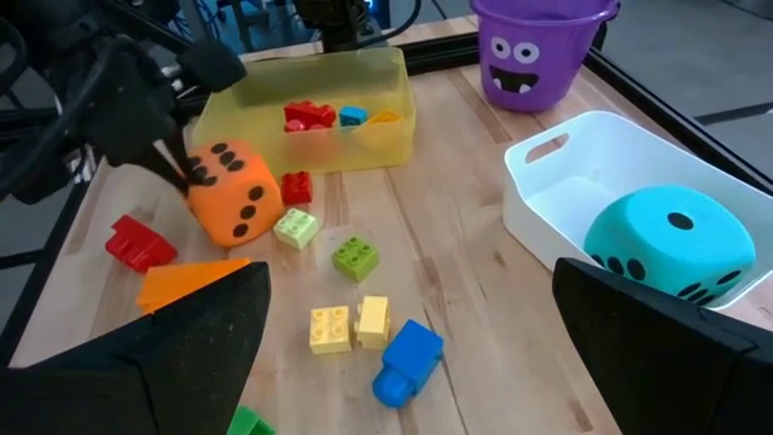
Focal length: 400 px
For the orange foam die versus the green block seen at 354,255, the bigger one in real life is the orange foam die.
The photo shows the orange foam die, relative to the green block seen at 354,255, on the left.
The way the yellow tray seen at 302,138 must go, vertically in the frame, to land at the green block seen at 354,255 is down.
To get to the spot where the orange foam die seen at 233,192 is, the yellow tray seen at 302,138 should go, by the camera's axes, 5.1 centimeters to the left, 6.3 centimeters down and 6.4 centimeters back.
